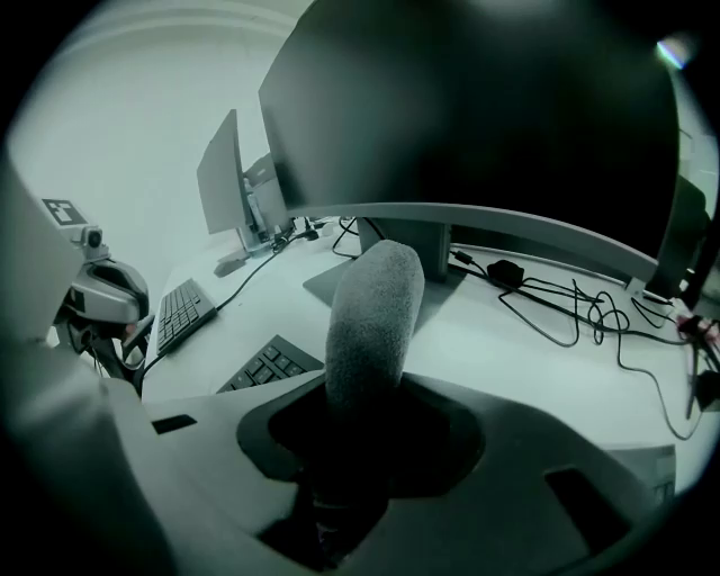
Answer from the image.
Checking: how far is the grey fuzzy cloth at <374, 321> from the surface at <329, 200>? Answer in a sentence. Answer: The 3D distance between the grey fuzzy cloth at <374, 321> and the surface at <329, 200> comes to 213 millimeters.
What's the depth of the grey fuzzy cloth at <374, 321> in this frame? Answer in a sentence. Answer: The estimated depth of the grey fuzzy cloth at <374, 321> from the camera is 85 millimeters.
I'd like the distance from the camera to the surface at <232, 280>. Answer in a sentence. Answer: The camera sees the surface at <232, 280> at a depth of 399 millimeters.
What's the camera's distance to the surface at <329, 200>? Answer in a sentence. Answer: The range from the camera to the surface at <329, 200> is 232 millimeters.
Figure out whether the surface at <246, 333> or the surface at <406, 302> is nearer the camera. Answer in a sentence. Answer: Comparing the surface at <406, 302> and the surface at <246, 333>, the smaller distance from the camera belongs to the surface at <406, 302>.
Estimate depth: the surface at <332, 208>. Answer in a sentence. Answer: The camera depth at the surface at <332, 208> is 233 millimeters.
How do the surface at <272, 225> and the surface at <233, 165> compare, which is closer to the camera? Answer in a sentence. Answer: Of the surface at <272, 225> and the surface at <233, 165>, nearest the camera position is the surface at <233, 165>.
How far is the surface at <232, 280> located from the surface at <406, 302>? Answer in a sentence. Answer: distance from the surface at <232, 280> to the surface at <406, 302> is roughly 483 millimeters
